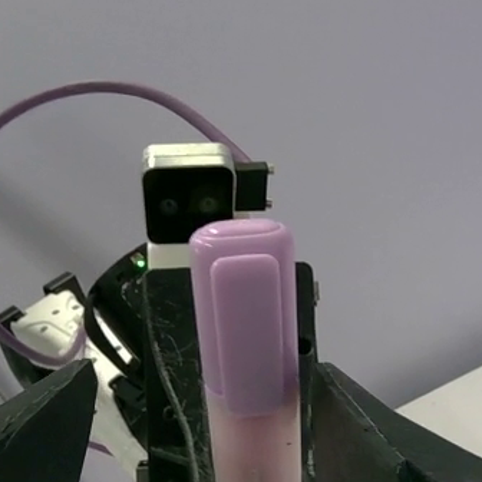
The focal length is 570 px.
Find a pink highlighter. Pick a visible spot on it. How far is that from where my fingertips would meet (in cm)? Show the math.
Where the fingertips would meet: at (199, 375), depth ≈ 14.9 cm
Pink highlighter: at (243, 257), depth ≈ 11.7 cm
Forward = object depth - fingertip depth = 11.7 - 14.9 = -3.2 cm
Right of the fingertips ≈ 1.0 cm
Down from the fingertips ≈ -2.9 cm
Distance = √(forward² + right² + down²) = √((-3.2)² + 1.0² + (-2.9)²) = 4.4 cm
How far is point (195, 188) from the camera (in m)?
0.25
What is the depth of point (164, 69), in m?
0.69
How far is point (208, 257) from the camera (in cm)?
11.8
